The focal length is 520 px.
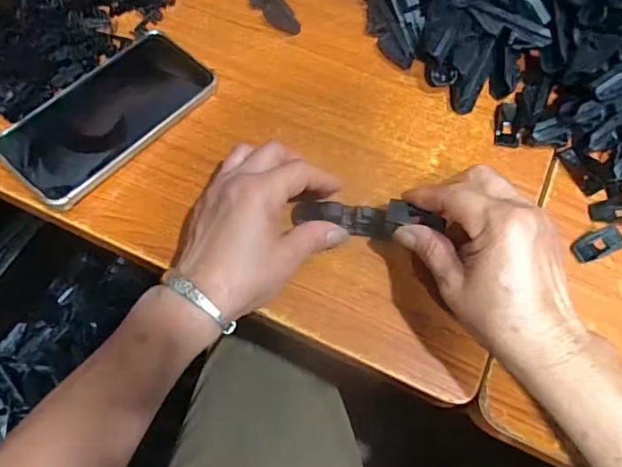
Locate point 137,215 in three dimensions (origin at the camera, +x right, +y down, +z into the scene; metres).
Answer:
(-0.132, -0.014, 0.396)

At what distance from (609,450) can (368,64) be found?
33.8 centimetres

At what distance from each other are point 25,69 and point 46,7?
0.197ft

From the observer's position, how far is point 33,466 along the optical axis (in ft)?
0.880

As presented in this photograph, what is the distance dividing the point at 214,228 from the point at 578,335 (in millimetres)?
218

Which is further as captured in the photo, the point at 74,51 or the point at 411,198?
the point at 74,51

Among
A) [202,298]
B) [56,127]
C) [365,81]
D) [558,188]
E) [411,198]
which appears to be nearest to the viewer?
[202,298]

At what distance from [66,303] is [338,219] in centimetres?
54.4

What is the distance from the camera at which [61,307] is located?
755 mm

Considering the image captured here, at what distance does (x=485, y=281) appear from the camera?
0.292 m

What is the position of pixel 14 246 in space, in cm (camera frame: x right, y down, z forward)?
(-39.4, 1.8, 69.3)

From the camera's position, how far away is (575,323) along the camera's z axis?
0.942ft

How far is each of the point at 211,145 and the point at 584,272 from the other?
301 millimetres

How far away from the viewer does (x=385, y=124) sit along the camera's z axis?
433mm

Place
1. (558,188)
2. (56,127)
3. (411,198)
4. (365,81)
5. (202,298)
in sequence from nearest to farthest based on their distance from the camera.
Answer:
(202,298)
(411,198)
(558,188)
(365,81)
(56,127)

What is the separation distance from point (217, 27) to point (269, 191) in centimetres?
23.2

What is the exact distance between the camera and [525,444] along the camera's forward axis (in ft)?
1.109

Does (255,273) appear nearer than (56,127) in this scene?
Yes

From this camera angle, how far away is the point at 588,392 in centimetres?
26.9

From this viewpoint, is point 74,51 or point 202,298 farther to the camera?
point 74,51

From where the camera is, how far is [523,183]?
16.16 inches

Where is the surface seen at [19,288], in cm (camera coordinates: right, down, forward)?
(-39.8, 7.5, 71.3)

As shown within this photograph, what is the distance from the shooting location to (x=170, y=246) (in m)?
0.388
